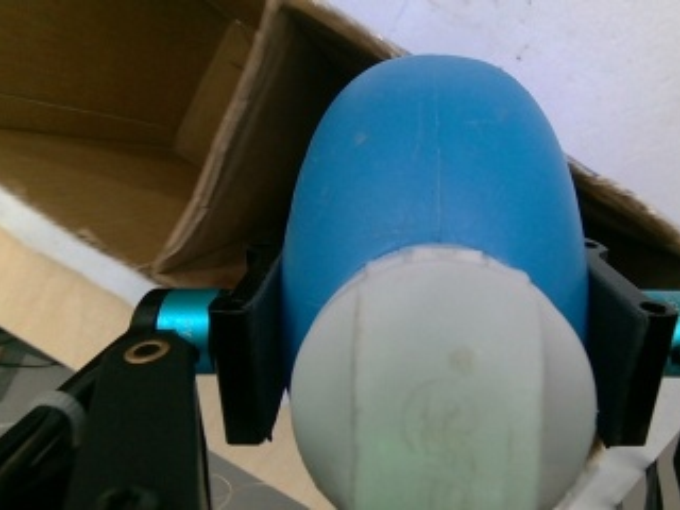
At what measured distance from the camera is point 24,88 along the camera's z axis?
197 millimetres

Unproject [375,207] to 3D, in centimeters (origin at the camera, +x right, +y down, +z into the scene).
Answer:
(0.5, -0.7, 7.0)

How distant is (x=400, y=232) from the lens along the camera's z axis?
67 millimetres

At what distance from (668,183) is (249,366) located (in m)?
0.29

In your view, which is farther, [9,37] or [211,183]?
[9,37]

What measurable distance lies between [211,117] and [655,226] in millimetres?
272

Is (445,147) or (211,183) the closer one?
(445,147)

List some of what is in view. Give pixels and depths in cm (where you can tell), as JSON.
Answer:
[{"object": "box", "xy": [90, 96], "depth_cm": 23.0}, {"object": "white cap", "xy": [445, 387]}, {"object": "blue bottle", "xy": [436, 181], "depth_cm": 6.9}]

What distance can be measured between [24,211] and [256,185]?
25.3 centimetres

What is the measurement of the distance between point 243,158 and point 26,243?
28.2cm

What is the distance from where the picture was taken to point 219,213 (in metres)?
0.17

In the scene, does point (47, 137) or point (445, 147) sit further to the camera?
point (47, 137)

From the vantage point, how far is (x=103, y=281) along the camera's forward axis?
1.170 ft

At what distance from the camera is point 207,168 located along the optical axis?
0.468 ft

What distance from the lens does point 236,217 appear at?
0.19 metres

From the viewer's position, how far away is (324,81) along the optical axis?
0.20 metres

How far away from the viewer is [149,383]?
66 mm

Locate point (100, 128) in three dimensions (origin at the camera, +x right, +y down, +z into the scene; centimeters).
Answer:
(-12.2, -6.5, 24.7)
